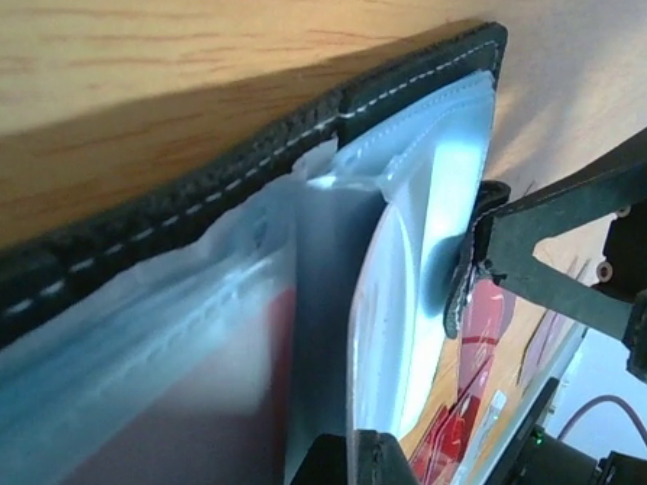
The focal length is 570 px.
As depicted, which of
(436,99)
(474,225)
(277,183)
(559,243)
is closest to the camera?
(277,183)

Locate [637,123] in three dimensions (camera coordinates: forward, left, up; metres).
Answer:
(0.367, -0.208, 0.079)

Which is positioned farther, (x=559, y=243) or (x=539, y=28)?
(x=559, y=243)

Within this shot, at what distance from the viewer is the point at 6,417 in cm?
4.9

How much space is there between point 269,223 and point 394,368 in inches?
1.93

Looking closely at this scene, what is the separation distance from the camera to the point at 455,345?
186mm

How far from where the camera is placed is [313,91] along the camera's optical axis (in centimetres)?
7.5

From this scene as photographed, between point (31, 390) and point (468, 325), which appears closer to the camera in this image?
point (31, 390)

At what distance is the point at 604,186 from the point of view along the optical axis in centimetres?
13.8

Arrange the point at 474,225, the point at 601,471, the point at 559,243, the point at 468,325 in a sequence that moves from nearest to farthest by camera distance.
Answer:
the point at 474,225 < the point at 468,325 < the point at 559,243 < the point at 601,471

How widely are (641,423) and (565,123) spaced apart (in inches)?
27.12

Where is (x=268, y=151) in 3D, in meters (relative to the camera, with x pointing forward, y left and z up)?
(0.068, 0.006, 0.011)

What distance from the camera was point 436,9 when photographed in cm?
9.3

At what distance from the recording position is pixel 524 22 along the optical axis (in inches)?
5.02

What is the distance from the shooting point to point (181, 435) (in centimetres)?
6.7

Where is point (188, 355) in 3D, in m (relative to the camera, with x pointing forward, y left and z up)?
(0.064, 0.015, -0.013)

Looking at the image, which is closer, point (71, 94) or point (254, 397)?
point (71, 94)

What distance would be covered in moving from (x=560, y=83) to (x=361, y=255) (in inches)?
4.82

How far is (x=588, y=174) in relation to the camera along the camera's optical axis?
140mm

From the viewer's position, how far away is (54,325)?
52 millimetres

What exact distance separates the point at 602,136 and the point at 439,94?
0.706 ft

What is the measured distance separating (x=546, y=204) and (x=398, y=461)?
0.081 meters

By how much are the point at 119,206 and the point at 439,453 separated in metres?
0.211
